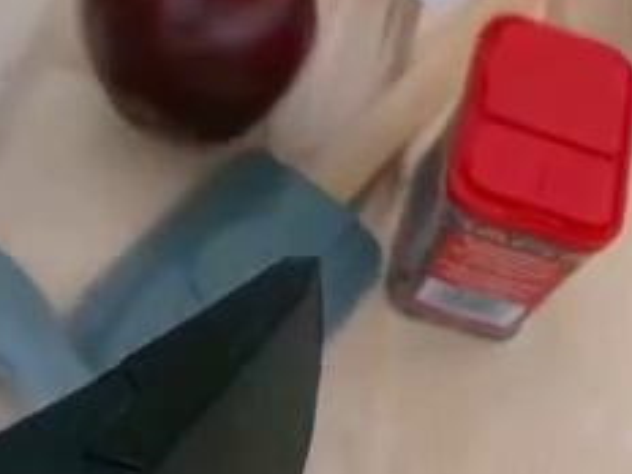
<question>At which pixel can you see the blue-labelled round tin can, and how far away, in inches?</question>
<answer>I don't see the blue-labelled round tin can anywhere in the frame.</answer>
<question>Tell me how far into the scene the spot at (110, 268) sits, measured from the camera.</question>
<answer>11.5 inches</answer>
<question>Under 14 inches from the camera, the spot at (172, 292)?</question>
<answer>Yep</answer>
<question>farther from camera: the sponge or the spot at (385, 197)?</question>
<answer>I don't see a sponge.</answer>
